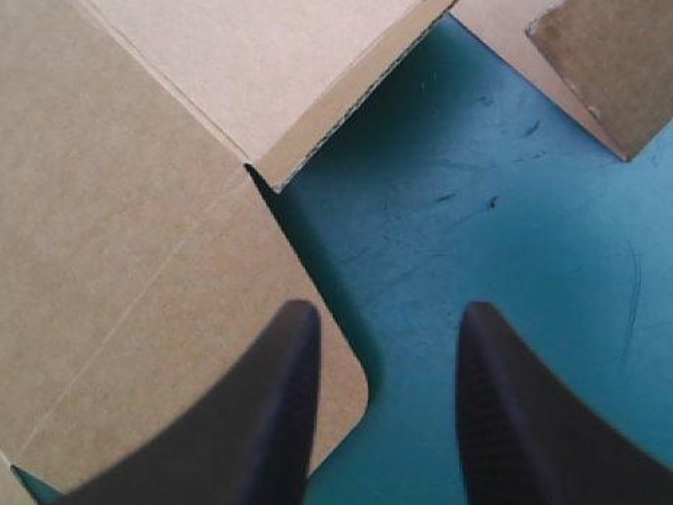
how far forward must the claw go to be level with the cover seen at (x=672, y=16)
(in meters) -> Along the gripper's pointing direction, the cover seen at (x=672, y=16) lies ahead of the fingertips by 0.125 meters.
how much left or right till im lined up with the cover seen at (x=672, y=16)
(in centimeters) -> The left/right gap between the gripper fingers and the cover seen at (x=672, y=16) measures 9.0 centimeters to the right.
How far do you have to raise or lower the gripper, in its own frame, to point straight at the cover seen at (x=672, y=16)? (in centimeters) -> For the arm to point straight at the cover seen at (x=672, y=16), its up/down shift in the tool frame is 3.6 centimeters up.
